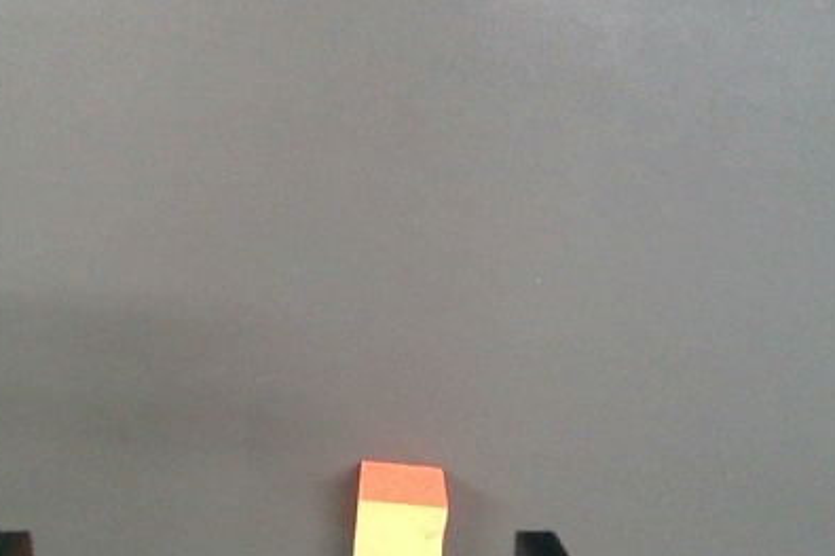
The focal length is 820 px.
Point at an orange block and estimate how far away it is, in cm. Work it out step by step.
Pixel: (402, 499)
Edges: (358, 521), (444, 529)
Span in pixels = √((444 - 358)² + (529 - 521)²) = 86 px
Real span ≈ 5.8 cm
Depth = focal length · real span / span in pixels = 820 · 5.8 / 86 = 55.3 cm
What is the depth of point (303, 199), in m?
0.57
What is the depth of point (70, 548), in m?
0.64
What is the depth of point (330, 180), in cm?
56.5
